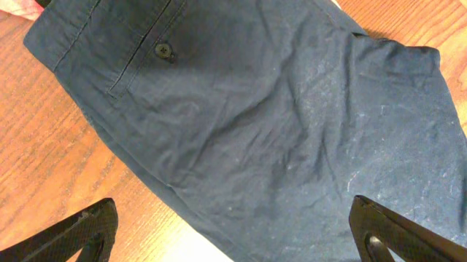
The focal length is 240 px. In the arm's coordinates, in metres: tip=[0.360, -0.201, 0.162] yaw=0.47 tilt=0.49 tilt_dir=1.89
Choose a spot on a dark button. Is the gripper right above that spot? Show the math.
Dark button: at (163, 47)
Spot straight below the gripper: (219, 171)
Error right in the image: about -0.059 m
Error up in the image: about 0.125 m
Image right, in the arm's axes = (cos(yaw), sin(yaw)) = (cos(0.47), sin(0.47)) = (0.892, 0.453)
Image up, in the arm's axes = (-sin(yaw), cos(yaw)) = (-0.453, 0.892)
Move = error right * image right + error up * image up = -0.059 * (0.892, 0.453) + 0.125 * (-0.453, 0.892) = (-0.109, 0.085) m
New position = tip + move = (0.360, -0.201) + (-0.109, 0.085) = (0.251, -0.116) m
Distance to move = sqrt((-0.109)^2 + 0.085^2) = 0.138 m
Lined up (within 0.02 m)? 0.138 >= 0.02, so no
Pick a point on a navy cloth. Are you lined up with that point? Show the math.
Navy cloth: at (271, 115)
Spot straight below the gripper: (219, 171)
Error right in the image: about 0.054 m
Error up in the image: about 0.059 m
Image right, in the arm's axes = (cos(yaw), sin(yaw)) = (cos(0.47), sin(0.47)) = (0.892, 0.453)
Image up, in the arm's axes = (-sin(yaw), cos(yaw)) = (-0.453, 0.892)
Move = error right * image right + error up * image up = 0.054 * (0.892, 0.453) + 0.059 * (-0.453, 0.892) = (0.021, 0.077) m
New position = tip + move = (0.360, -0.201) + (0.021, 0.077) = (0.381, -0.124) m
Distance to move = sqrt(0.021^2 + 0.077^2) = 0.080 m
Lined up (within 0.02 m)? 0.080 >= 0.02, so no
